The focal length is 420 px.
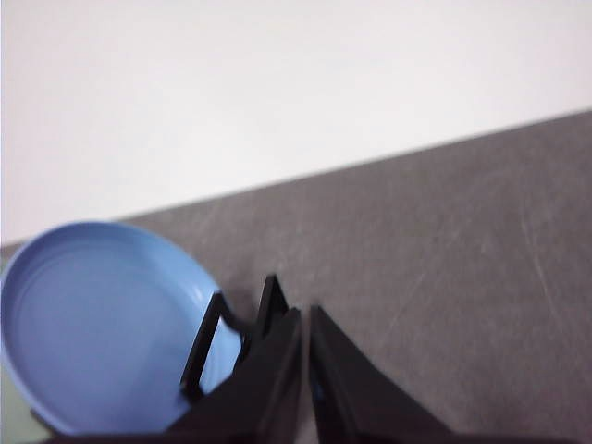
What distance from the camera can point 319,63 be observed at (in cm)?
66.7

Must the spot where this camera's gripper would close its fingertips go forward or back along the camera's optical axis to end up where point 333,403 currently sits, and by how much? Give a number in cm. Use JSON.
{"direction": "back", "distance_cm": 4.2}

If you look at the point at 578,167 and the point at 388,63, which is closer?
the point at 578,167

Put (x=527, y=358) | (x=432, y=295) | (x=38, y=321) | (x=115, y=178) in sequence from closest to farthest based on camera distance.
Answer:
(x=38, y=321) < (x=527, y=358) < (x=432, y=295) < (x=115, y=178)

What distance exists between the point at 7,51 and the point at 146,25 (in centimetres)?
24.7

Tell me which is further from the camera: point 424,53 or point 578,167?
point 424,53

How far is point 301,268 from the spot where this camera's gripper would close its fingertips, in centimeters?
38.0

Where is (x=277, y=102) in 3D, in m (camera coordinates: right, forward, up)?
(-0.044, 0.701, 0.199)

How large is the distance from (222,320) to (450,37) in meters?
0.54

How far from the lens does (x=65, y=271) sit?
326mm

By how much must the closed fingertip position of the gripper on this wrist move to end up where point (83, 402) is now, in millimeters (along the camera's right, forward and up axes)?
(-148, 157, -92)

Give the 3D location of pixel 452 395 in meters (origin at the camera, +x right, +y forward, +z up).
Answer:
(0.109, 0.307, -0.128)

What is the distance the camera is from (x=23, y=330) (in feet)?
0.92

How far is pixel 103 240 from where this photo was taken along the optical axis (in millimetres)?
362

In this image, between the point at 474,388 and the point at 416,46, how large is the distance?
0.52 m

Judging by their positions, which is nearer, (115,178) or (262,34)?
(262,34)

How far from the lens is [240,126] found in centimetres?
72.5

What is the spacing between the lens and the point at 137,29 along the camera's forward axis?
2.163 feet

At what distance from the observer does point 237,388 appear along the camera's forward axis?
79mm

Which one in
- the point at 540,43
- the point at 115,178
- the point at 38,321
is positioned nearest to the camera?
the point at 38,321

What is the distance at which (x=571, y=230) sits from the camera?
0.43m

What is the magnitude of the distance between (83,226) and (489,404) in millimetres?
339

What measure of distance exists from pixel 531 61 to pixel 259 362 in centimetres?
71.8

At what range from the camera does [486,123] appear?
69.6cm

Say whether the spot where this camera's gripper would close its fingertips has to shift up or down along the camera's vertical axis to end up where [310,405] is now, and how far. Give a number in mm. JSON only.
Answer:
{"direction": "down", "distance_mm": 118}

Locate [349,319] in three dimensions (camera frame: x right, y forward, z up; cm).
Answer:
(4.4, 40.5, -9.6)

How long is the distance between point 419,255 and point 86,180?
647 millimetres
